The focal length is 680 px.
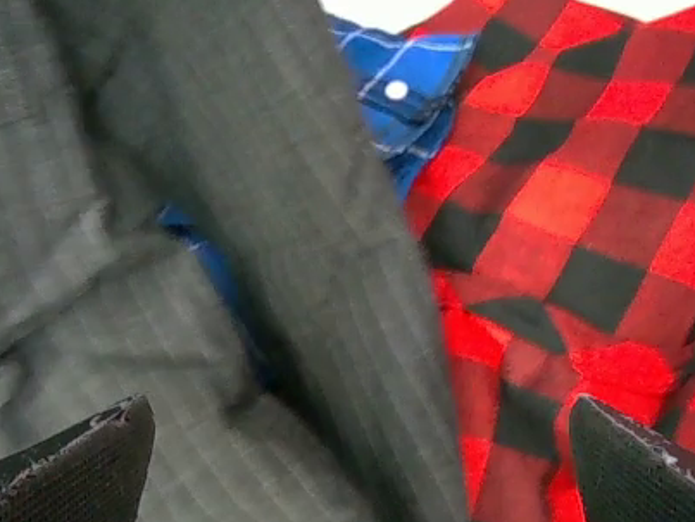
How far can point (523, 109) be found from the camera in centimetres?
41.6

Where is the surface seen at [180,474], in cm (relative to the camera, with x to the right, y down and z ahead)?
(-5.2, 6.7, 20.8)

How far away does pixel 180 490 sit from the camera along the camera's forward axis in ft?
0.67

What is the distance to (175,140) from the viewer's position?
0.27m

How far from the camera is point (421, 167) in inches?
15.75

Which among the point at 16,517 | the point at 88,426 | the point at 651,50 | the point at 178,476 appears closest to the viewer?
the point at 16,517

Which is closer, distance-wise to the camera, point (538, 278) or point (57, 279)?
point (57, 279)

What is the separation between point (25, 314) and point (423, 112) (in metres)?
0.27

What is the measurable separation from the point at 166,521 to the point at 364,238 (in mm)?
115

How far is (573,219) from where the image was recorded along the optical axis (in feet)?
1.14

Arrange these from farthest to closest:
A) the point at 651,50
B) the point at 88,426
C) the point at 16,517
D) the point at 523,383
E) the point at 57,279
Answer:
the point at 651,50, the point at 523,383, the point at 57,279, the point at 88,426, the point at 16,517

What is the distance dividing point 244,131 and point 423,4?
284mm

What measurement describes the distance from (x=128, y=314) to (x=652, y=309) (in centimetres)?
23.1

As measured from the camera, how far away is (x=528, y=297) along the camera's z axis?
33.5cm

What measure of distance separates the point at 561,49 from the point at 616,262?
0.583 feet

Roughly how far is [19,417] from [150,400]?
0.04 meters

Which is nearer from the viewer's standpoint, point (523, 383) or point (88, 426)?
point (88, 426)

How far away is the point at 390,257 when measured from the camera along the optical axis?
24.1 centimetres

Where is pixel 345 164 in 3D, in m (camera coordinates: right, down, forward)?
(0.000, -0.035, 0.250)

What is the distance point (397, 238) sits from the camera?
244 mm

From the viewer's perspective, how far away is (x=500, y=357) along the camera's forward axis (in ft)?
1.05

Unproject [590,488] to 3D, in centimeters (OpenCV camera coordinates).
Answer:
(4.9, 4.6, 13.1)

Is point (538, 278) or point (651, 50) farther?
point (651, 50)
